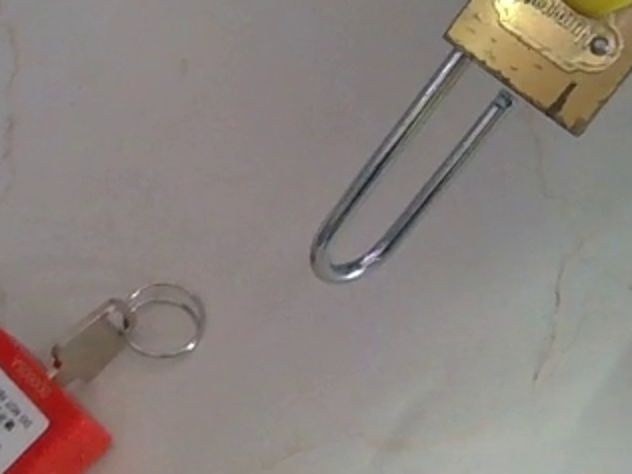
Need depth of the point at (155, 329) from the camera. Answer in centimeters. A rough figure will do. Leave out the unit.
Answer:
21
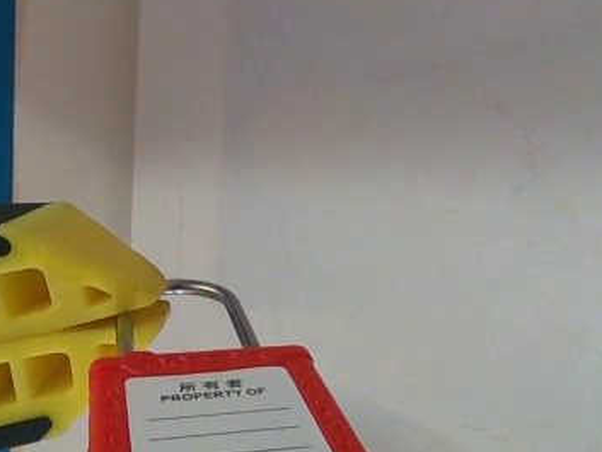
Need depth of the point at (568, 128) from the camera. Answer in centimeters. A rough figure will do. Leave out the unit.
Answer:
20
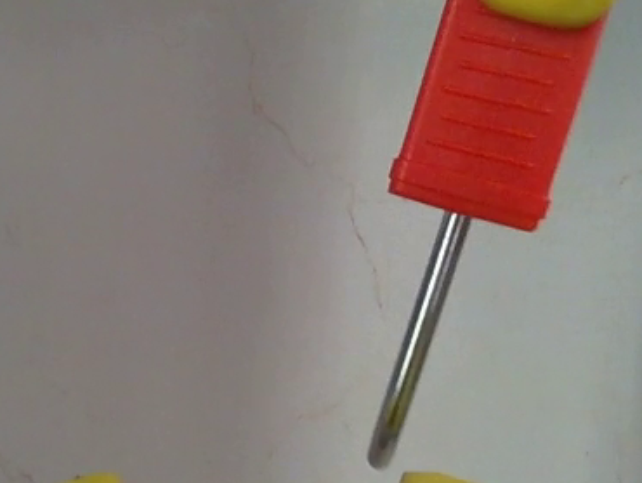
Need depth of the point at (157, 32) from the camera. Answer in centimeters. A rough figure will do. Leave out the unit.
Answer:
26
